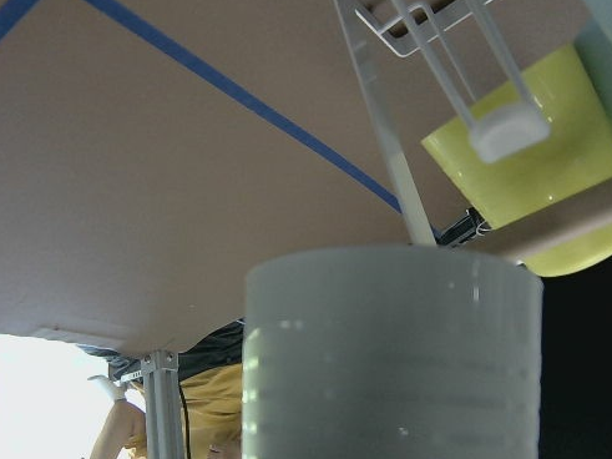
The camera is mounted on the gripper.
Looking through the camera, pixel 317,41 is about 12.8 inches away.
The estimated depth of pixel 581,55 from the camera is 9.2 inches.
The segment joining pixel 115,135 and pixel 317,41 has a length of 5.5 inches.
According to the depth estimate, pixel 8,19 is 11.1 inches from the camera.
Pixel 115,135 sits 14.4 inches from the camera.
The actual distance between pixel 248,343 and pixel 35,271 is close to 16.7 inches.
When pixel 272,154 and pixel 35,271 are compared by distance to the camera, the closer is pixel 272,154.
